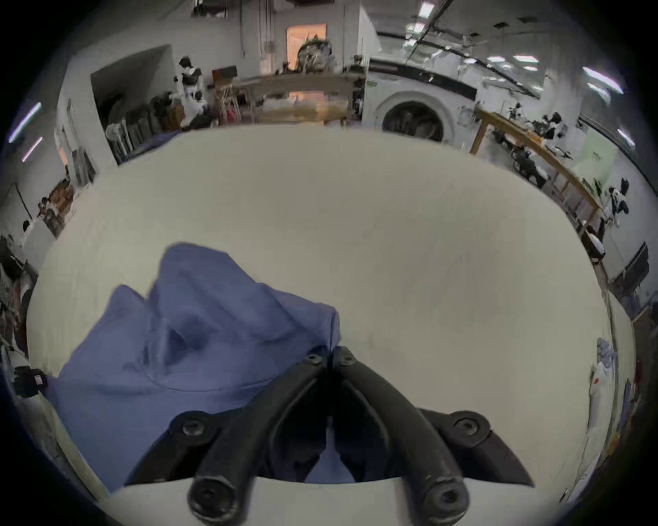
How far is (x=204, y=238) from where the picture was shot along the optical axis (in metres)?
0.234

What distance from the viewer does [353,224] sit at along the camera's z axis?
0.817ft

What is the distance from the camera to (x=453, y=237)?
243 mm

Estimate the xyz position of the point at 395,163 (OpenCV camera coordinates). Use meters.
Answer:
(0.141, -0.211, 0.363)

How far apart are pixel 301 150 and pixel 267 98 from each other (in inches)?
62.02

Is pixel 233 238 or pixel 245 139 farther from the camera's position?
pixel 245 139

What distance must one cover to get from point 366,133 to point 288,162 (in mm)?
300

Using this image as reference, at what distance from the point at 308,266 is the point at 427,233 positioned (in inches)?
6.65

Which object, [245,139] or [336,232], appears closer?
[336,232]

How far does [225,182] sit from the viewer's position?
1.026ft

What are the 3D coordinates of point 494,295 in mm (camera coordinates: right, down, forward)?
(225, 43, 199)

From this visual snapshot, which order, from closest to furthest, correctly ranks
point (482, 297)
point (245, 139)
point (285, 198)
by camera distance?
point (482, 297) → point (285, 198) → point (245, 139)

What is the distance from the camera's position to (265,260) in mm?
215

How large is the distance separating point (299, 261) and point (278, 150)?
12.72 inches

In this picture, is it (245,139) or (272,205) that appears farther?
(245,139)

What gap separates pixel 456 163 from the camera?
1.332ft

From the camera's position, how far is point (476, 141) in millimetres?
788

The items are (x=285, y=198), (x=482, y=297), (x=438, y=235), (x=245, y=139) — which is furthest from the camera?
(x=245, y=139)

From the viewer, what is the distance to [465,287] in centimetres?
20.9

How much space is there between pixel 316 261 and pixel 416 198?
0.205 metres

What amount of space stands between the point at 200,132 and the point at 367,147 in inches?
28.00

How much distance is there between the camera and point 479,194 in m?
0.322

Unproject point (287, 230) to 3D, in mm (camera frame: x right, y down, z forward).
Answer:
(-52, -41, 240)
